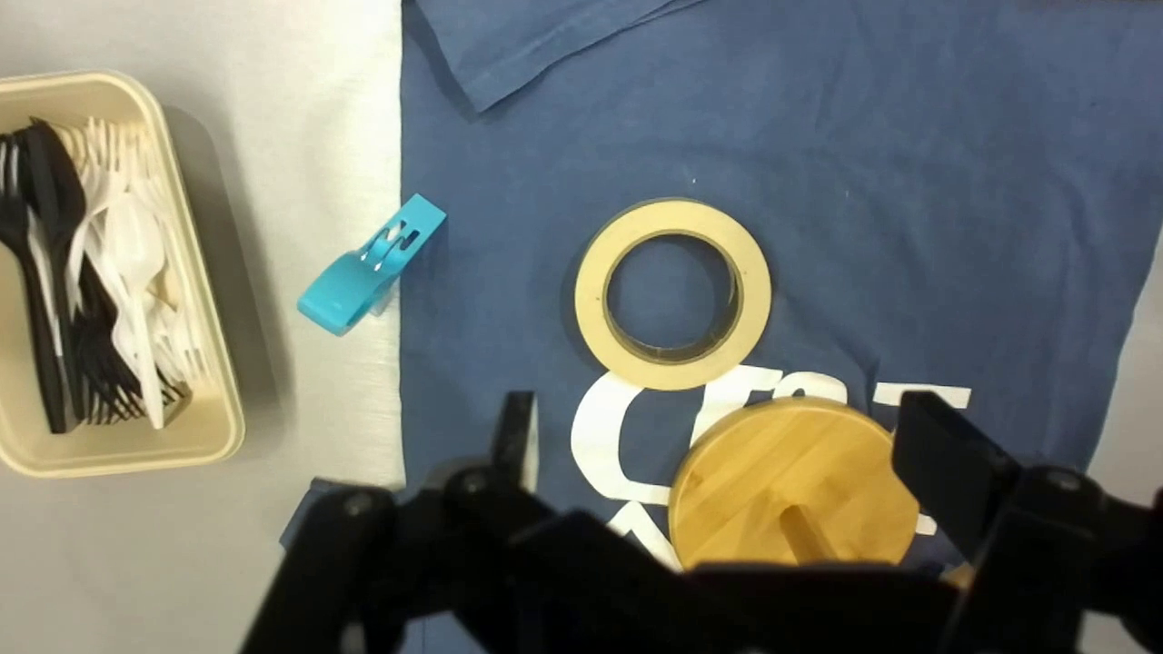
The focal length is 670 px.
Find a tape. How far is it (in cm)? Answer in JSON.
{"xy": [664, 369], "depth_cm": 41.0}
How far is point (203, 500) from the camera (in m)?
0.46
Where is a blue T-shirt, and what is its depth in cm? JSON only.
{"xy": [919, 137], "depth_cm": 38.0}
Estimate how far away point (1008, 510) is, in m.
0.10
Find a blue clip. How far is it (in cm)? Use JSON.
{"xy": [345, 293], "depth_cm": 31.0}
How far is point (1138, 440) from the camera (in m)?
0.44
